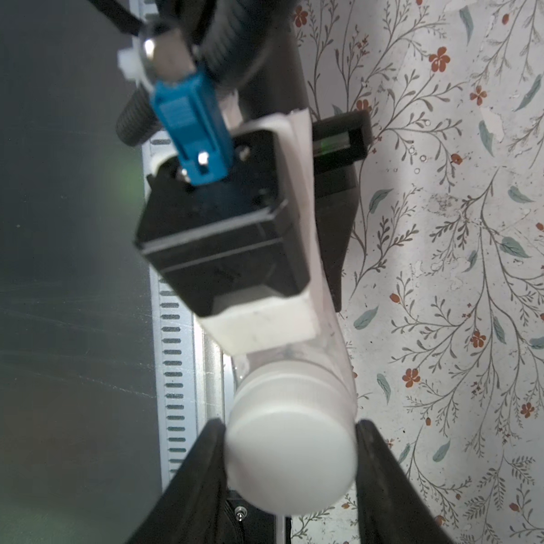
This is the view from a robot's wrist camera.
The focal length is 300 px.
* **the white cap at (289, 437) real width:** 1.3 inches
